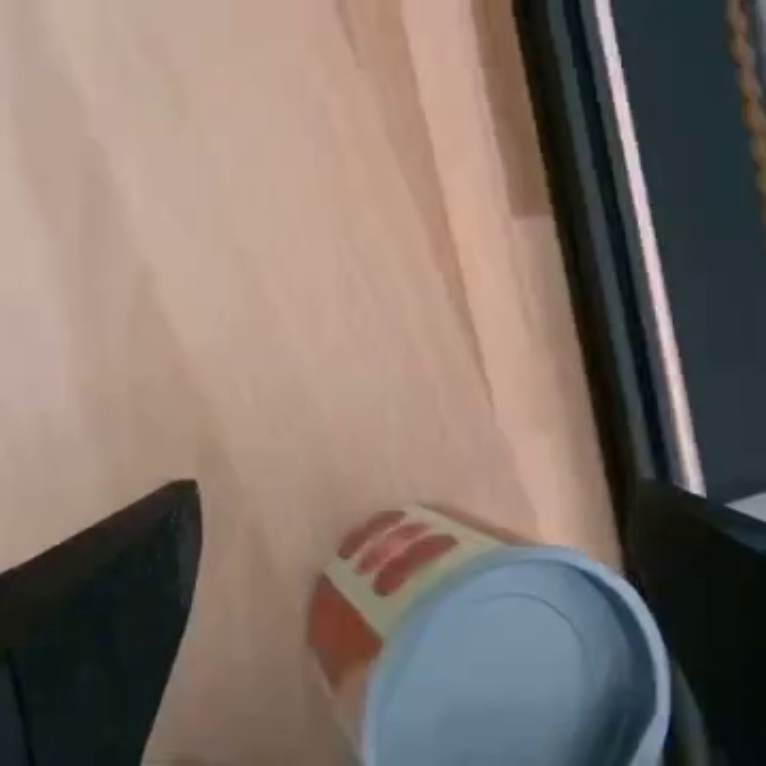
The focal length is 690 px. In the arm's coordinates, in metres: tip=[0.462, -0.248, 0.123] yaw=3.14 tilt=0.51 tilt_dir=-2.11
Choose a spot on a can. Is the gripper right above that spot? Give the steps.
Can: at (505, 637)
Spot straight below the gripper: (318, 478)
Error right in the image ~ 0.031 m
Error up in the image ~ -0.032 m
Image right, in the arm's axes = (cos(yaw), sin(yaw)) = (cos(3.14), sin(3.14)) = (-1.000, 0.002)
Image up, in the arm's axes = (-sin(yaw), cos(yaw)) = (-0.002, -1.000)
Move = error right * image right + error up * image up = 0.031 * (-1.000, 0.002) + (-0.032) * (-0.002, -1.000) = (-0.031, 0.032) m
Goal = tip + move = (0.462, -0.248) + (-0.031, 0.032) = (0.431, -0.216) m
Length of the move = sqrt((-0.031)**2 + 0.032**2) = 0.045 m
Lined up (within 0.02 m)? 0.045 >= 0.02, so no
